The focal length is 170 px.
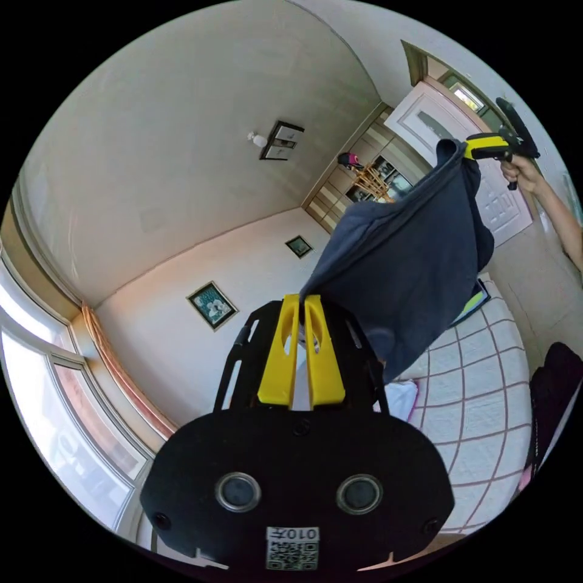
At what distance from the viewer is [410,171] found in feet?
8.384

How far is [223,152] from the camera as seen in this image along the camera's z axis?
1.465 m

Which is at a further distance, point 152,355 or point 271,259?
point 271,259

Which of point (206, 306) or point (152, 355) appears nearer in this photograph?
point (152, 355)

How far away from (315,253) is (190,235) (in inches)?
105.02

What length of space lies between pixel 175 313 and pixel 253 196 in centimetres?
230.9

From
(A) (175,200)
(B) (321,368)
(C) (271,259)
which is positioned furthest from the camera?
(C) (271,259)

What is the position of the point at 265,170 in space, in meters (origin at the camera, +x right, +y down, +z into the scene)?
(-0.441, -2.013, 2.250)

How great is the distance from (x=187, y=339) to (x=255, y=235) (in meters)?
2.331

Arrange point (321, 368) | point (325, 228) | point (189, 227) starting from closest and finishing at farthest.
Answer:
1. point (321, 368)
2. point (189, 227)
3. point (325, 228)

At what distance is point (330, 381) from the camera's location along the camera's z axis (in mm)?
67

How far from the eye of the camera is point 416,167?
7.819 ft

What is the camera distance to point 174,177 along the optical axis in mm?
1295

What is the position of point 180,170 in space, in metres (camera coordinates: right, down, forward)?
(-1.215, -1.358, 1.273)

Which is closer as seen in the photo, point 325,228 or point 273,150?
point 273,150

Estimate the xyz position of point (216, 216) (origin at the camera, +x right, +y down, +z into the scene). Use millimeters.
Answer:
(-1257, -1317, 2442)

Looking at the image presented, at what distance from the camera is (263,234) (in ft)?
11.299

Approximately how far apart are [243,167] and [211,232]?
124.9 cm

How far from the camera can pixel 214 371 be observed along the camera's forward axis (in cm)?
208.2

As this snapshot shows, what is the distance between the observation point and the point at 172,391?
1688 mm

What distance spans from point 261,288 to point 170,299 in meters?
1.510

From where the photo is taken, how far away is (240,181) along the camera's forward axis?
212.9cm

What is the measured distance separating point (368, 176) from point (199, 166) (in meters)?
1.900
